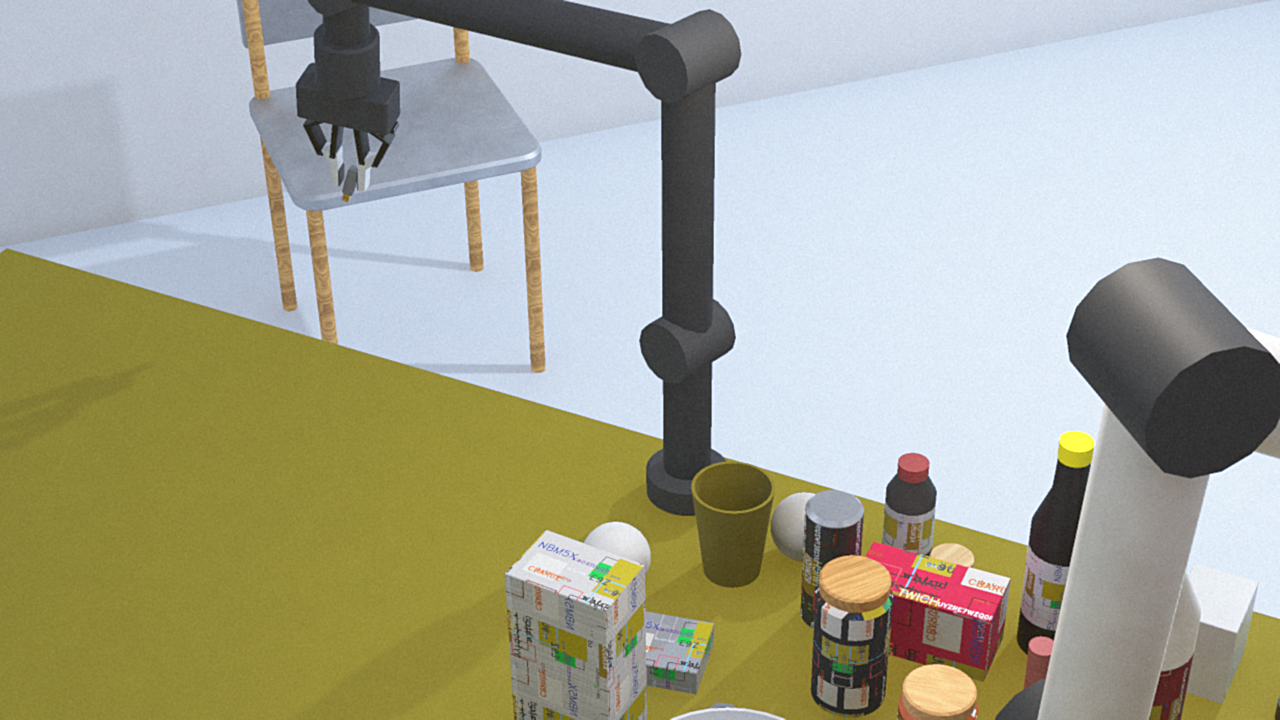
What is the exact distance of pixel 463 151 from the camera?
11.486ft

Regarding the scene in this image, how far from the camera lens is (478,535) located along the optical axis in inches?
79.13

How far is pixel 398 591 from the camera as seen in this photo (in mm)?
1942

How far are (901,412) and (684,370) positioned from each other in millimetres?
1770

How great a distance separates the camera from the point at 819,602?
68.57 inches

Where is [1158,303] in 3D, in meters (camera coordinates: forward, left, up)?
(1.268, -0.324, 0.035)

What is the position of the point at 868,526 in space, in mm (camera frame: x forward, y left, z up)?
(2014, -227, -165)

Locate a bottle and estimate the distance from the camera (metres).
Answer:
(1054, 540), 1.774 metres

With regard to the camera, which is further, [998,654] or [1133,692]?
[998,654]

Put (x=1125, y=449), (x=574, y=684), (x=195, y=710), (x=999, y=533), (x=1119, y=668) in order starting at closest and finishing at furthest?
(x=1125, y=449) → (x=1119, y=668) → (x=574, y=684) → (x=195, y=710) → (x=999, y=533)

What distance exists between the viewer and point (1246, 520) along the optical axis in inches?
132.93

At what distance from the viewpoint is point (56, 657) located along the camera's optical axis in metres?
1.872

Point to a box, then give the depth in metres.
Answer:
(677, 651), 1.831 metres

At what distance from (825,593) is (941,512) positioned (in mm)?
1710

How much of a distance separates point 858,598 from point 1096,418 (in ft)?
6.570

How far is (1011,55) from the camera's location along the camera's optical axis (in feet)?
15.770

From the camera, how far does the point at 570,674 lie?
169.9cm

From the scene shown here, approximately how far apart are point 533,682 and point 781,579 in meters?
0.323

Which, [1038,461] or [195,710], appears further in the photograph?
[1038,461]
